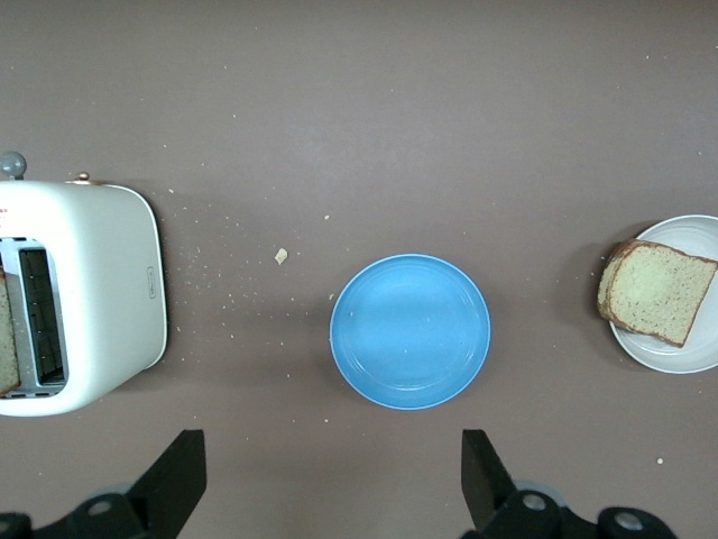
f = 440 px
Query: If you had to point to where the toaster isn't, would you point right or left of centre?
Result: Right.
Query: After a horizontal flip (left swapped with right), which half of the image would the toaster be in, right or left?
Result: Right.
